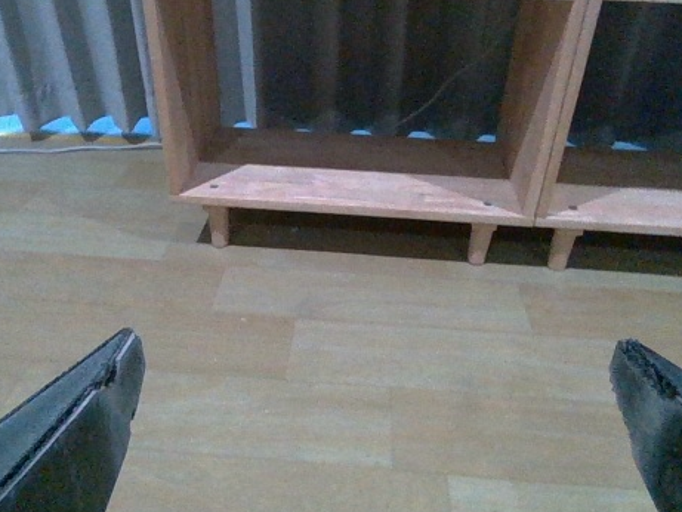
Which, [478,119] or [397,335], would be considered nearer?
[397,335]

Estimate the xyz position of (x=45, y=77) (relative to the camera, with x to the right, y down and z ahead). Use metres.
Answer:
(-0.660, -0.397, 1.275)

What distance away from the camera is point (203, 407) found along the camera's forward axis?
751 millimetres

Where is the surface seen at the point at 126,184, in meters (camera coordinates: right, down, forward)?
(-0.438, -0.146, 1.186)

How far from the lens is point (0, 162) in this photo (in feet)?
4.08

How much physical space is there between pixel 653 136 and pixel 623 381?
1.27 metres

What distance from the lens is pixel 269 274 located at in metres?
0.98

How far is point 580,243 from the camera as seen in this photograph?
107.8cm

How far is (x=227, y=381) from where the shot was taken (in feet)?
2.59

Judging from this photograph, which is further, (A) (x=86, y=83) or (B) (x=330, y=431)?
(A) (x=86, y=83)

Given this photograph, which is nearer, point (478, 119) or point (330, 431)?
point (330, 431)

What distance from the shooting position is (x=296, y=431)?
732mm

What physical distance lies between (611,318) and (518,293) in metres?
0.14

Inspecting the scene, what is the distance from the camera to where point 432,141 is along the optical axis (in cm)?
115.6

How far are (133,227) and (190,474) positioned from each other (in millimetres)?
535

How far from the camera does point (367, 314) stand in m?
0.91

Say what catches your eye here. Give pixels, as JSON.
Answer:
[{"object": "pale cable", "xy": [8, 151]}]

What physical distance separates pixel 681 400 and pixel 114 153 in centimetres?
135.6
